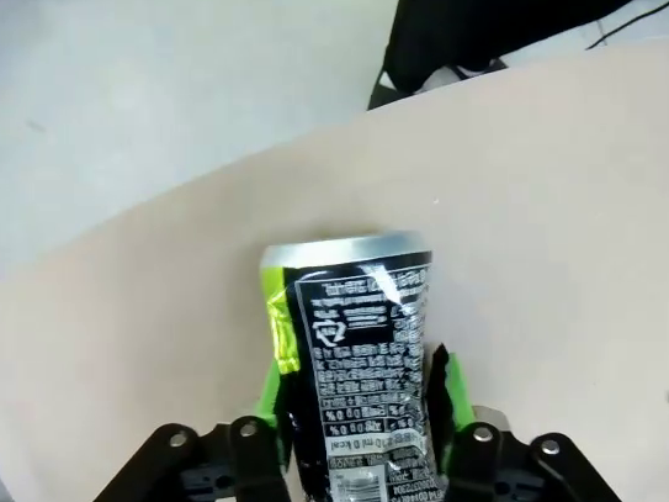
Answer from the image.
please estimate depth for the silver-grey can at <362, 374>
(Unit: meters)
0.12 m
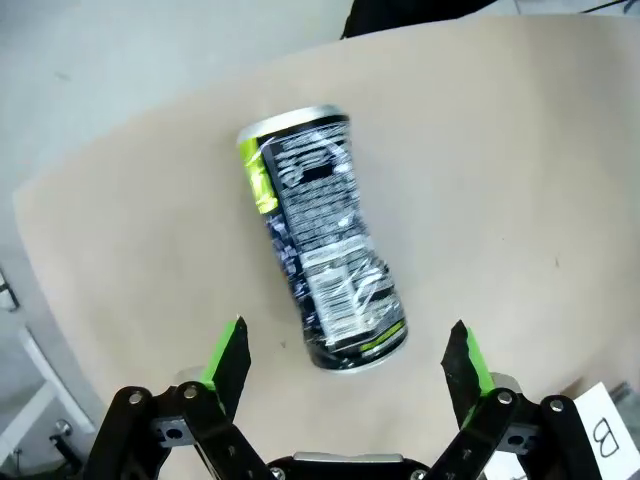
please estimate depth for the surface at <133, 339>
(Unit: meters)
0.19 m
